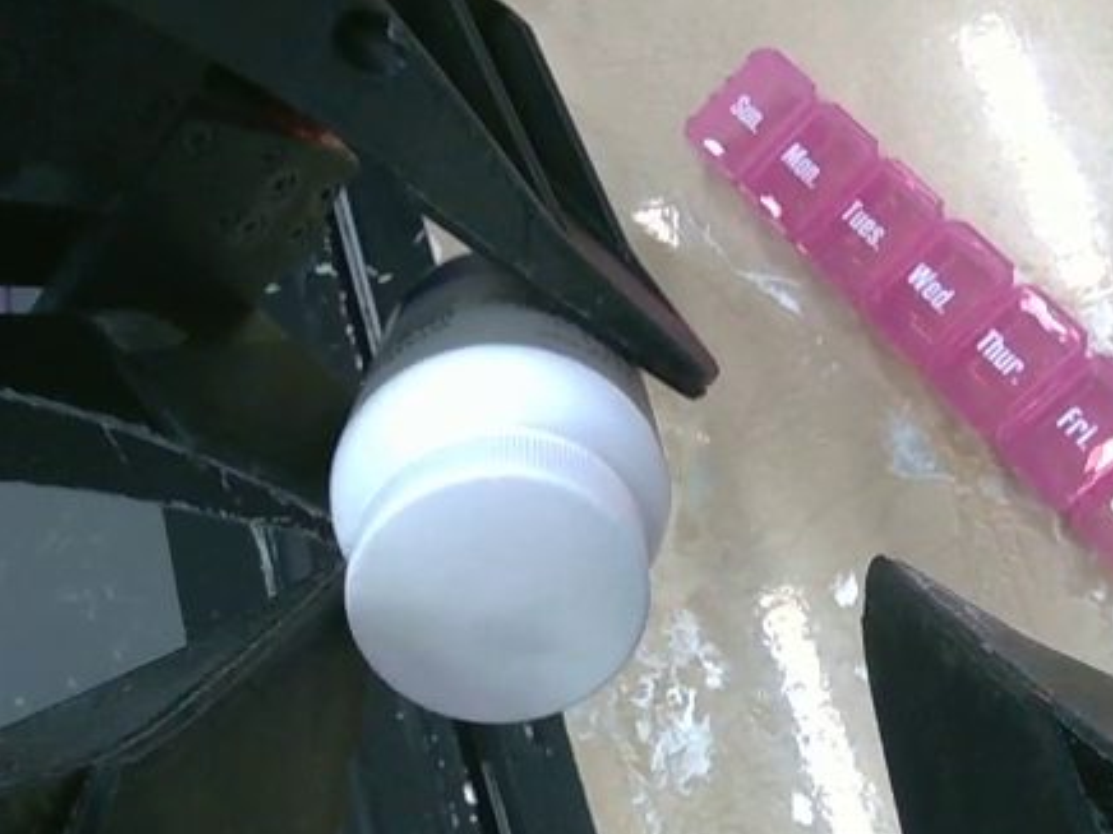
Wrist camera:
At what distance from the camera does the white cap appear?
Answer: approximately 12.6 centimeters
At what distance from the camera does the pink pill-organiser strip appear?
Answer: approximately 28.7 centimeters
Can you estimate how wide the white cap actually is?
Answer: approximately 3.8 centimeters
